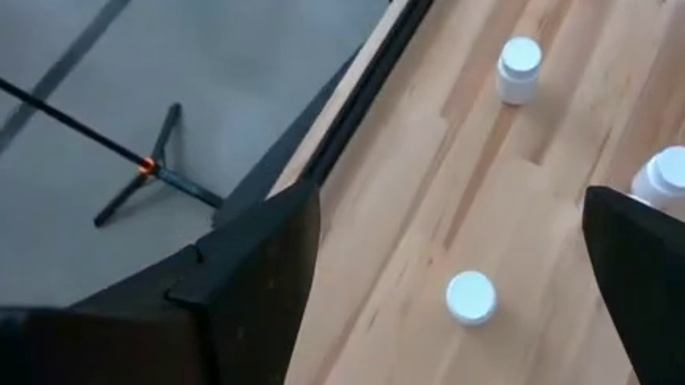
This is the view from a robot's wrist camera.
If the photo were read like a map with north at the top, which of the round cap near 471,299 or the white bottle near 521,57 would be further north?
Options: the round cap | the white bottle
the white bottle
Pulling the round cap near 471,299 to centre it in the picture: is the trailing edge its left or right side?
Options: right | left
right
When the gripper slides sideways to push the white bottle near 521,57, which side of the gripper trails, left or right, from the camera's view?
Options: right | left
left
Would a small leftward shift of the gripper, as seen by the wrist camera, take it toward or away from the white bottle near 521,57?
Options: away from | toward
away from
